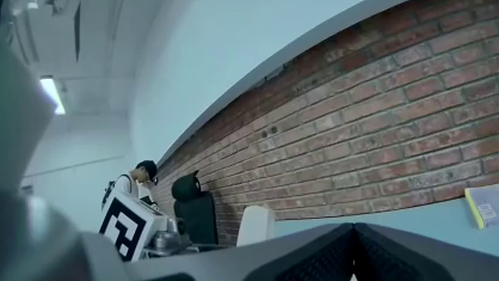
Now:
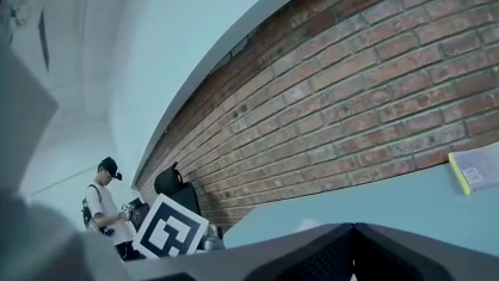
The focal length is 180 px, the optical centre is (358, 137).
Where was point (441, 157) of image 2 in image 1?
[457, 191]
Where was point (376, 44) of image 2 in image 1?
[405, 85]
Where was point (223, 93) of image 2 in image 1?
[254, 113]
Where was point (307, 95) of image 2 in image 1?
[337, 125]
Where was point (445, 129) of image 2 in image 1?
[463, 166]
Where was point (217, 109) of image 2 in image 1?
[246, 127]
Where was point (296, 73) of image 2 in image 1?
[328, 104]
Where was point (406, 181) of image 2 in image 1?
[424, 212]
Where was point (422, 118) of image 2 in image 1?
[442, 155]
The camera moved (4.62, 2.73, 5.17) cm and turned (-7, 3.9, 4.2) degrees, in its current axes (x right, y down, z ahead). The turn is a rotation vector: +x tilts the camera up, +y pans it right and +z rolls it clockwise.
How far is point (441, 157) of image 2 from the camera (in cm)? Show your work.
In image 1: (457, 191)
Lens distortion: too large to triangulate
Depth ≈ 52.6 cm
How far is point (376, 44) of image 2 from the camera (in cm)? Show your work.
In image 1: (405, 85)
Lens distortion: too large to triangulate
Depth ≈ 49.2 cm
